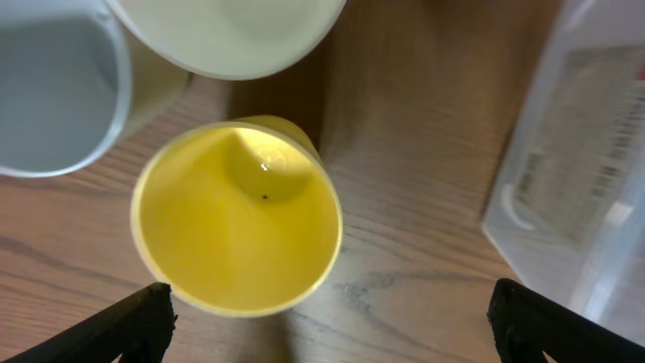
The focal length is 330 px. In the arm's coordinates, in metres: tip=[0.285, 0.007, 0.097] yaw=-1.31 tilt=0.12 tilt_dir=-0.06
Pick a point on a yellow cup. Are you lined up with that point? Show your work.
Yellow cup: pixel (236, 216)
Going straight down, the gripper lands at: (317, 182)
Offset right in the picture ≈ -0.044 m
Offset up in the picture ≈ -0.012 m
Picture right, in the arm's axes = (cos(yaw), sin(yaw)) = (cos(-1.31), sin(-1.31)) = (0.258, -0.966)
Picture up, in the arm's axes = (-sin(yaw), cos(yaw)) = (0.966, 0.258)
Move = offset right × picture right + offset up × picture up = -0.044 × (0.258, -0.966) + (-0.012) × (0.966, 0.258) = (-0.023, 0.039) m
Target = tip + move = (0.285, 0.007) + (-0.023, 0.039) = (0.262, 0.046) m
Length of the move = √((-0.023)² + 0.039²) = 0.045 m
Lined up (within 0.02 m)? 0.045 ≥ 0.02, so no
